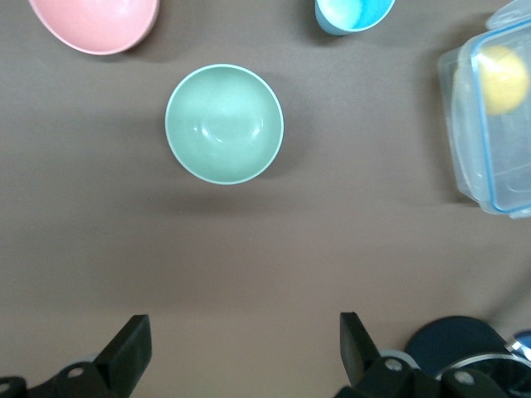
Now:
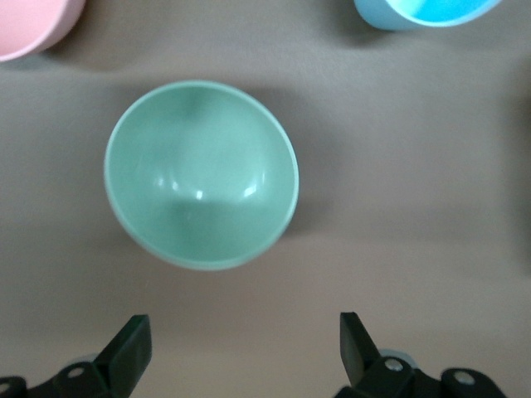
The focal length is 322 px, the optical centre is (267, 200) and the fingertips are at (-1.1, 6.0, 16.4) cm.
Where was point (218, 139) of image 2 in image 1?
[233, 104]
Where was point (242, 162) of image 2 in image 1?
[248, 119]
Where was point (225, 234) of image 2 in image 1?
[236, 165]
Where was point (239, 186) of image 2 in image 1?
[246, 134]
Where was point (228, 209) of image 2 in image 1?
[239, 149]
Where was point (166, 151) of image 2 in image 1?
[200, 112]
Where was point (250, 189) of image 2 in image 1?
[252, 136]
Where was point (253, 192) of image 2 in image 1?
[254, 138]
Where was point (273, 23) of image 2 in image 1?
[267, 31]
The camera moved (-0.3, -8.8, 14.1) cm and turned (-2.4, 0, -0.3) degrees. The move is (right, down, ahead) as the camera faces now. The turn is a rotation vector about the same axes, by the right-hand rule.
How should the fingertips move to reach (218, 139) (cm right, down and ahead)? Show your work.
In image 1: (233, 104)
Lens distortion: small
Without the rotation = (233, 104) rotated by (2.4, 0, 0.3) degrees = (233, 89)
Parallax in y = 89 − 139 = -50 px
Pixels from centre = 89 − 200 = -111 px
Depth = (focal length × move down − pixels from centre × move ahead) ÷ parallax = (322 × (-8.8) − (-111) × 14.1) ÷ (-50) = (-2833.6 − (-1565.1)) ÷ (-50) = -1268.5 ÷ (-50) = 25.4 cm
Right of the camera = (x − centre x) × depth ÷ focal length = (218 − 267) × 25.4 ÷ 322 = -3.9 cm
Down from the camera = (y − centre y) × depth ÷ focal length = (139 − 200) × 25.4 ÷ 322 = -4.8 cm
From the fingertips = (right, down, depth) − fingertips = (-3.9, -4.8, 25.4) − (-1.1, 6.0, 16.4) = (-2.8, -10.8, 9.0) cm
Between the fingers? no
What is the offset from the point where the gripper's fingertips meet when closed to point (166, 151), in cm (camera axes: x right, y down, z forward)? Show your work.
In image 1: (200, 112)
Lens distortion: small
Without the rotation = (200, 112) rotated by (2.4, 0, 0.3) degrees = (200, 97)
Parallax in y = 97 − 151 = -54 px
Pixels from centre = 97 − 200 = -103 px
Depth = (focal length × move down − pixels from centre × move ahead) ÷ parallax = (322 × (-8.8) − (-103) × 14.1) ÷ (-54) = (-2833.6 − (-1452.3)) ÷ (-54) = -1381.3 ÷ (-54) = 25.6 cm
Right of the camera = (x − centre x) × depth ÷ focal length = (166 − 267) × 25.6 ÷ 322 = -8.0 cm
Down from the camera = (y − centre y) × depth ÷ focal length = (151 − 200) × 25.6 ÷ 322 = -3.9 cm
From the fingertips = (right, down, depth) − fingertips = (-8.0, -3.9, 25.6) − (-1.1, 6.0, 16.4) = (-6.9, -9.9, 9.2) cm
Between the fingers? no
